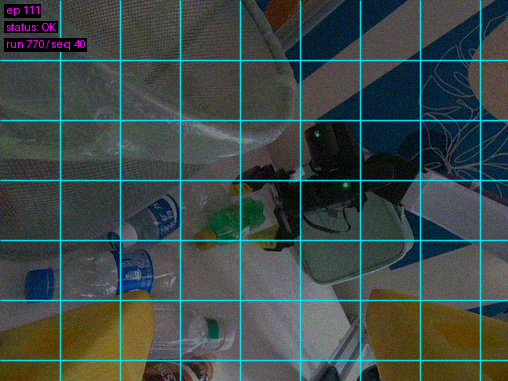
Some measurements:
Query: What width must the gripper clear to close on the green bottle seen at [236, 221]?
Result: 5.6 cm
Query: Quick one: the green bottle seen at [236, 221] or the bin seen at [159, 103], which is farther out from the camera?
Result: the green bottle
